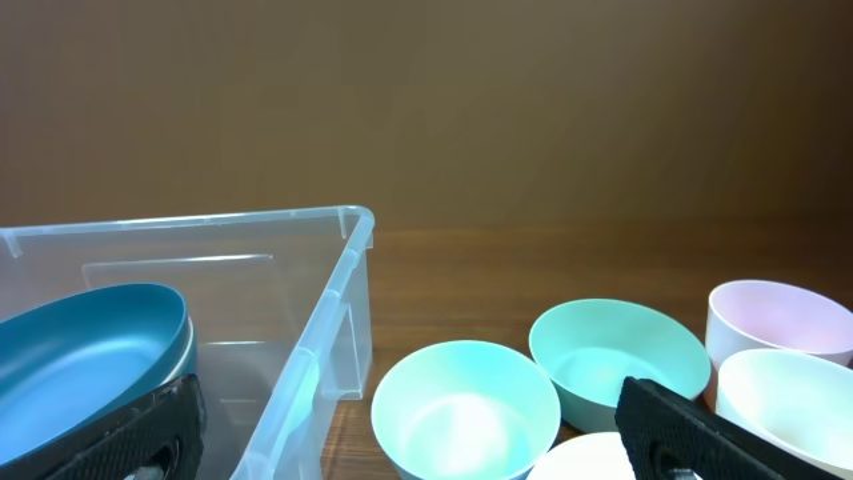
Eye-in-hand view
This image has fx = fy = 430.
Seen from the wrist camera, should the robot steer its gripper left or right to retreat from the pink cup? Left.
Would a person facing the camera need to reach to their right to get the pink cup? No.
